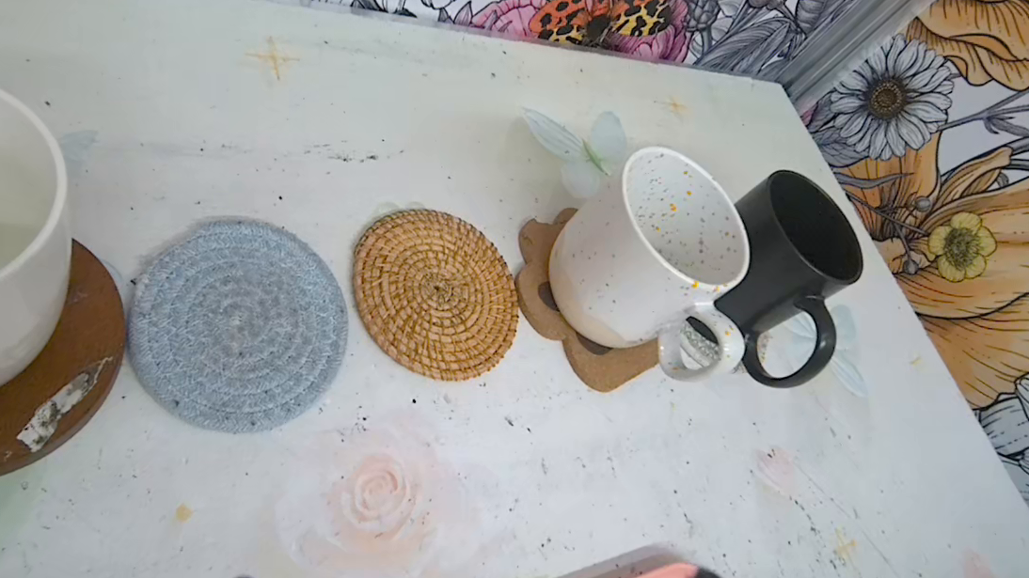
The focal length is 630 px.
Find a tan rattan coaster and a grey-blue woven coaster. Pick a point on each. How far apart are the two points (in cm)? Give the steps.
Tan rattan coaster: pixel (435, 296), depth ≈ 37.7 cm
Grey-blue woven coaster: pixel (235, 328), depth ≈ 31.5 cm
Gap across the image ≈ 9.5 cm
Depth gap = 37.7 - 31.5 = 6.2 cm
Distance = sqrt(gap across the image^2 + depth gap^2) = sqrt(9.5^2 + 6.2^2) = 11.3 cm
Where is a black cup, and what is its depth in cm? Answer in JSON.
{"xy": [795, 257], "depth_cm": 38.8}
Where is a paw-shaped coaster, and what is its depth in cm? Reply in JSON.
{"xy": [592, 357], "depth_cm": 40.5}
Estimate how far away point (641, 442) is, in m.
0.398
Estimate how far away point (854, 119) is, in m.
0.730
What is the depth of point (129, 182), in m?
0.335
